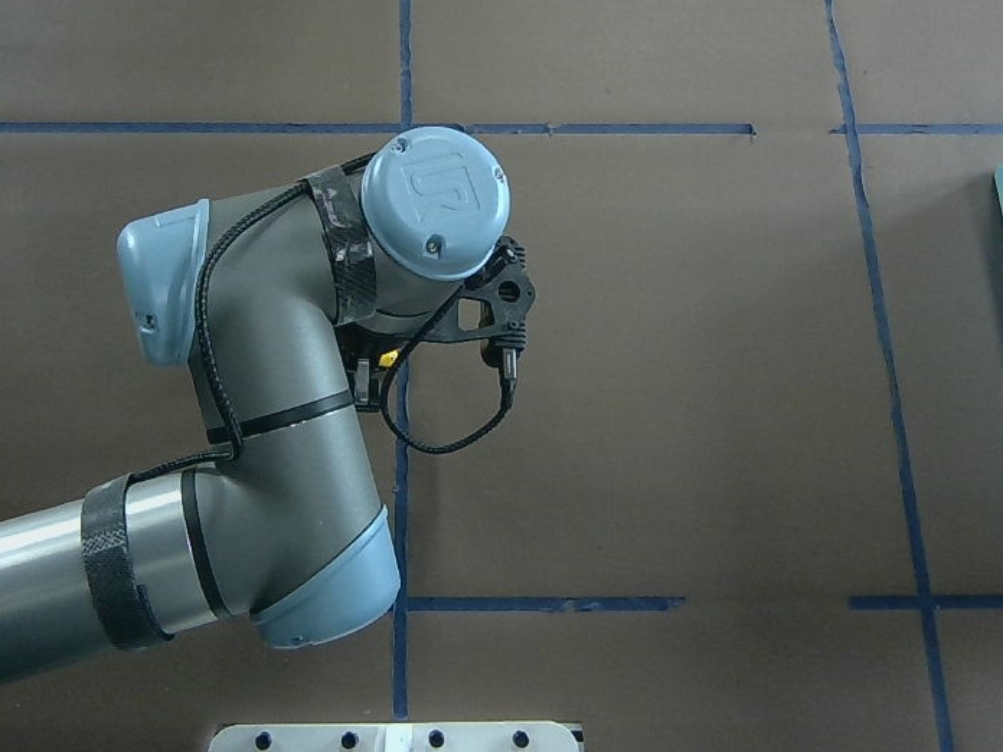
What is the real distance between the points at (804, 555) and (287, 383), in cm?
49.1
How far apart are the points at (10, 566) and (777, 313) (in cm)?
61.9
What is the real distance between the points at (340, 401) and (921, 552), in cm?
52.8
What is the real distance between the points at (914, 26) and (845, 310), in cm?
29.3
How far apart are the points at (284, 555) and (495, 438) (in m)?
0.343
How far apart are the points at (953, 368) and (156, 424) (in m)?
0.648
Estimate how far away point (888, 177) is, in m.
0.887
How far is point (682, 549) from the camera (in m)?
0.771
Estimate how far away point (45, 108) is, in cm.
89.9
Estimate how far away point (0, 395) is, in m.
0.815
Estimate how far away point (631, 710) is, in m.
0.734
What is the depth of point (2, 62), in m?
0.924
